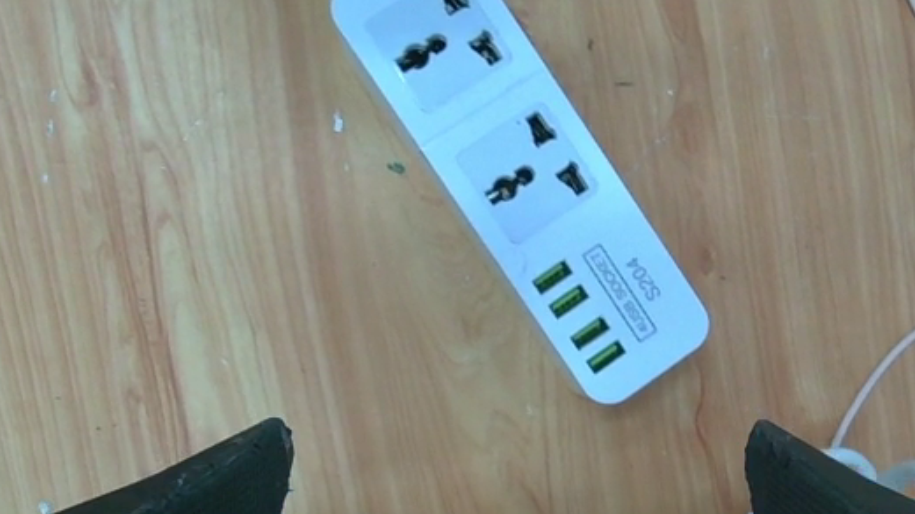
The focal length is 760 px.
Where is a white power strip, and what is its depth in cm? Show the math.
Position in the image: (441, 46)
Endpoints: (457, 205), (581, 123)
Size in pixels = sqrt((581 - 457)^2 + (205 - 123)^2) = 149 px
Real size ≈ 4.8 cm
Distance from the camera = focal length * real size / size in pixels = 760 * 4.8 / 149 = 24.5 cm
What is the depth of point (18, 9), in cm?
24.8
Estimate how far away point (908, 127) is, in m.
0.290
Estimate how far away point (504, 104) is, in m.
0.240
